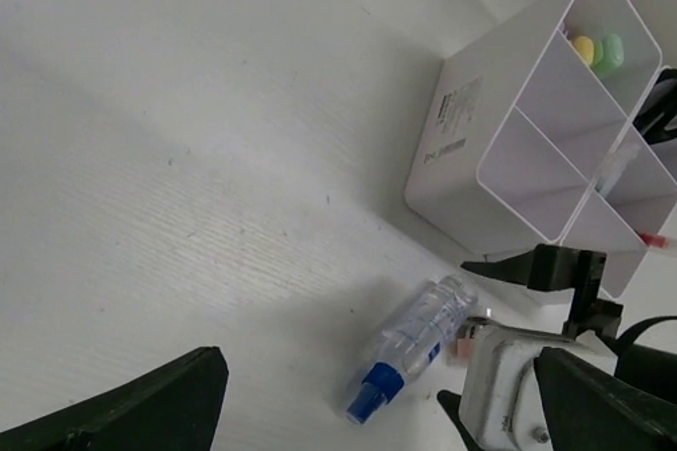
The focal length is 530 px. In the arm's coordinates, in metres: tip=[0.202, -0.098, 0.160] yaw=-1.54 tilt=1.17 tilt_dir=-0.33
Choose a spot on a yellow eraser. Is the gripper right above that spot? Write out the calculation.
Yellow eraser: at (582, 44)
Going straight down, the gripper lands at: (193, 367)
Gap right in the image ≈ 0.203 m
Gap up in the image ≈ 0.210 m
Image right, in the arm's axes = (cos(yaw), sin(yaw)) = (cos(-1.54), sin(-1.54)) = (0.031, -1.000)
Image up, in the arm's axes = (-sin(yaw), cos(yaw)) = (1.000, 0.031)
Move = gap right * image right + gap up * image up = 0.203 * (0.031, -1.000) + 0.210 * (1.000, 0.031) = (0.216, -0.196) m
New position = tip + move = (0.202, -0.098) + (0.216, -0.196) = (0.418, -0.294) m
Distance to move = sqrt(0.216^2 + (-0.196)^2) = 0.292 m
Lined up (within 0.02 m)? 0.292 >= 0.02, so no
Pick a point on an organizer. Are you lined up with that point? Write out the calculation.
Organizer: at (523, 126)
Going straight down, the gripper lands at: (193, 367)
Gap right in the image ≈ 0.171 m
Gap up in the image ≈ 0.153 m
Image right, in the arm's axes = (cos(yaw), sin(yaw)) = (cos(-1.54), sin(-1.54)) = (0.031, -1.000)
Image up, in the arm's axes = (-sin(yaw), cos(yaw)) = (1.000, 0.031)
Move = gap right * image right + gap up * image up = 0.171 * (0.031, -1.000) + 0.153 * (1.000, 0.031) = (0.158, -0.166) m
New position = tip + move = (0.202, -0.098) + (0.158, -0.166) = (0.360, -0.264) m
Distance to move = sqrt(0.158^2 + (-0.166)^2) = 0.229 m
Lined up (within 0.02 m)? 0.229 >= 0.02, so no
